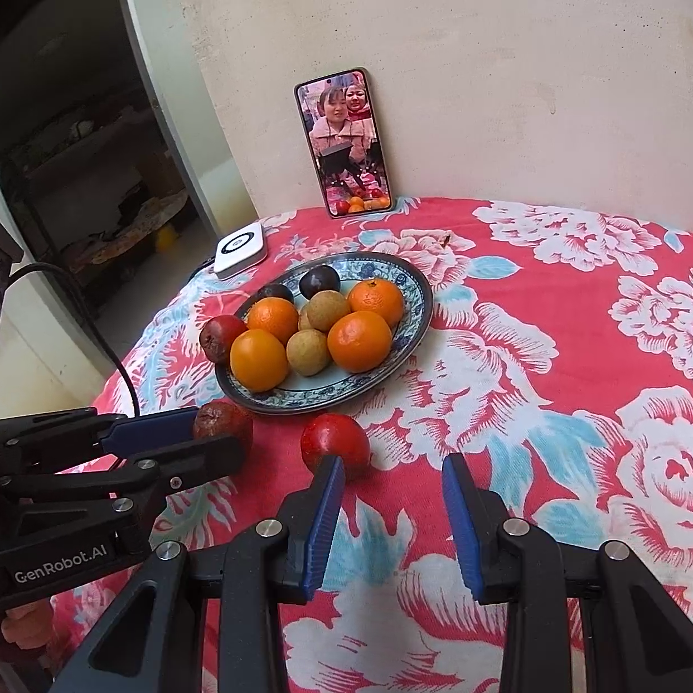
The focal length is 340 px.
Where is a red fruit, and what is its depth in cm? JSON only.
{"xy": [333, 434], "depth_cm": 13.9}
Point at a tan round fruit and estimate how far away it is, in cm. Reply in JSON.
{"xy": [305, 350], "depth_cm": 18.1}
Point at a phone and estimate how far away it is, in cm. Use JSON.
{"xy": [333, 104], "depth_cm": 25.3}
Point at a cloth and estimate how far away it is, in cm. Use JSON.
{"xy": [596, 360], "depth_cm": 16.7}
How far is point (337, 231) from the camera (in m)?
0.324
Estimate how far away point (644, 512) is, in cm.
11.0
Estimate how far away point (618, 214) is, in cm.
26.0
